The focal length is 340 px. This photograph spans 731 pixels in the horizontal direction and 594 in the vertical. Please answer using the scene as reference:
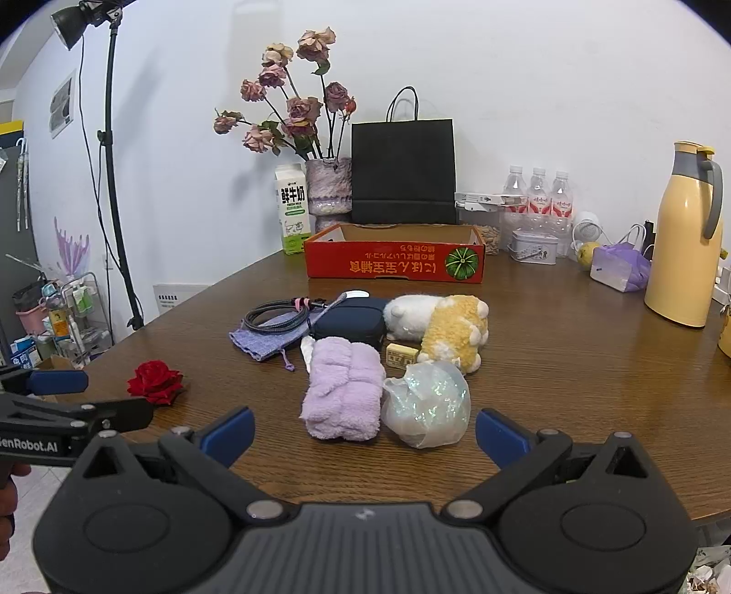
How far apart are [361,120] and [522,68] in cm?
46.8

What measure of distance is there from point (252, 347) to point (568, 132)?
87.8 cm

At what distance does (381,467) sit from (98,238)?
5.965 feet

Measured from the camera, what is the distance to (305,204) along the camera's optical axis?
80.9 cm

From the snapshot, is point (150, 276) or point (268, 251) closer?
point (268, 251)

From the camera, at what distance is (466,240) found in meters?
0.75

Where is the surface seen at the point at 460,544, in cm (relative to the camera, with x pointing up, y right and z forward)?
(-3.4, 1.5, 4.5)

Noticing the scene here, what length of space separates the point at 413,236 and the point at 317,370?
0.60 metres

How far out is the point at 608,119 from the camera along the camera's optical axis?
0.59 m

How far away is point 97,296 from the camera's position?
4.675 ft

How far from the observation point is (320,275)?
0.63 m

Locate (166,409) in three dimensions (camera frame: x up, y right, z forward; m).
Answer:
(-0.079, -0.197, 0.288)

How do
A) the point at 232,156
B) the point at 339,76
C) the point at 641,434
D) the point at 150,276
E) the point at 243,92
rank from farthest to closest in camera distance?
the point at 150,276, the point at 232,156, the point at 339,76, the point at 243,92, the point at 641,434

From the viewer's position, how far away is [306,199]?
2.651 ft

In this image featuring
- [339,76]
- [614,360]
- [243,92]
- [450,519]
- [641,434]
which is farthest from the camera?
[339,76]

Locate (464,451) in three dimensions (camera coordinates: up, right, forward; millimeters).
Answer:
(-91, 73, 234)

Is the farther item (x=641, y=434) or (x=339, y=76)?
(x=339, y=76)

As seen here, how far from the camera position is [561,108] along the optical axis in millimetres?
624

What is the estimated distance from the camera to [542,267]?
677 mm

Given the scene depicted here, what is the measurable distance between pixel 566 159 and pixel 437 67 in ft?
1.34

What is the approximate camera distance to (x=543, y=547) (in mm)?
41

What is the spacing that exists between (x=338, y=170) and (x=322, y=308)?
48.4 cm

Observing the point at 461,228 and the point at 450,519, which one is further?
the point at 461,228
